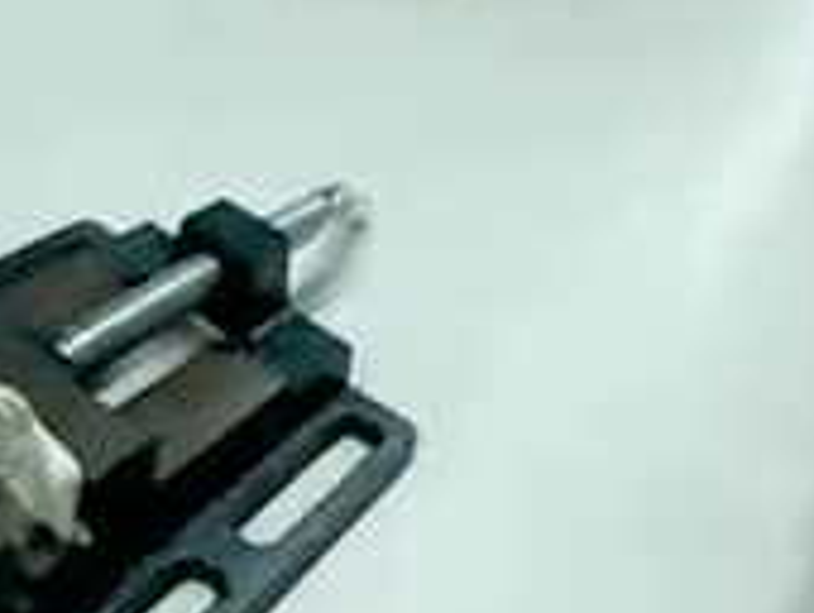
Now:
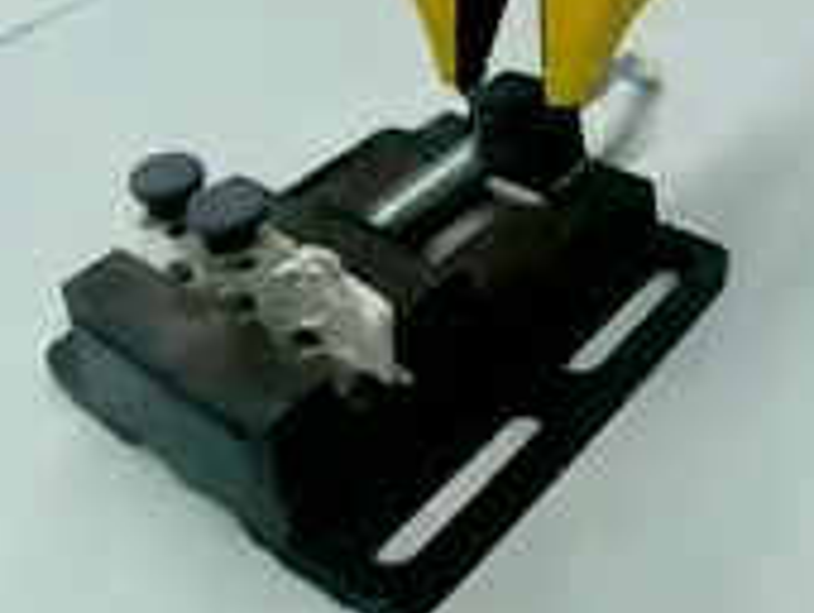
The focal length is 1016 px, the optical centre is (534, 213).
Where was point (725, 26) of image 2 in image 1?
[433, 168]
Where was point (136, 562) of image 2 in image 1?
out of view
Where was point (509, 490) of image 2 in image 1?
out of view
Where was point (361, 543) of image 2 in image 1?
out of view
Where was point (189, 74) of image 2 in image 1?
out of view
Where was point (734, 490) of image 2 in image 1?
out of view
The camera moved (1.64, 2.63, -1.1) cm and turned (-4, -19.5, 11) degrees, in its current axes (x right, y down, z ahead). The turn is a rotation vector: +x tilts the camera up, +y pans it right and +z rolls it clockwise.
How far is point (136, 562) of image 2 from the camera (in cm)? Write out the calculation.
In image 1: out of view, so can't triangulate
Estimated depth: about 20.7 cm
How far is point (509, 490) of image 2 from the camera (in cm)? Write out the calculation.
In image 1: out of view, so can't triangulate
Estimated depth: about 22.0 cm
